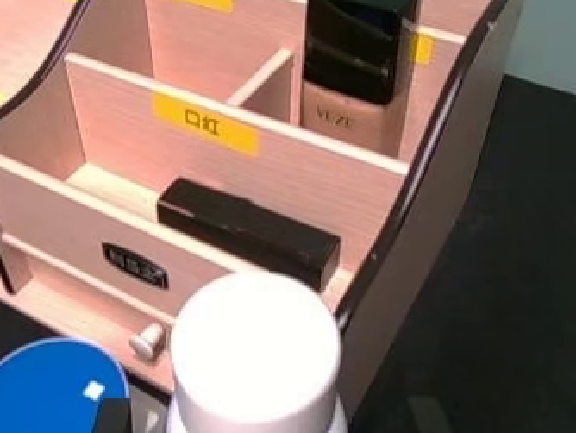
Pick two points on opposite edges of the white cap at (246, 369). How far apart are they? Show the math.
True size ≈ 3.4 cm
Endpoints: (173, 369), (338, 369)
Apparent size = 338 - 173 = 165 px
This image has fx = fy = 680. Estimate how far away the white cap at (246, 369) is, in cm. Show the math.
Distance = focal length · true size / apparent size = 680 · 3.4 / 165 = 14.0 cm
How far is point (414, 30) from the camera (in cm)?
25.6
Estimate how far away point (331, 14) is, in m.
0.248
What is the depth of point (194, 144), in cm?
28.3
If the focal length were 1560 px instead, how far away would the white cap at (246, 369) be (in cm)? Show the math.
Distance = focal length · true size / apparent size = 1560 · 3.4 / 165 = 32.1 cm
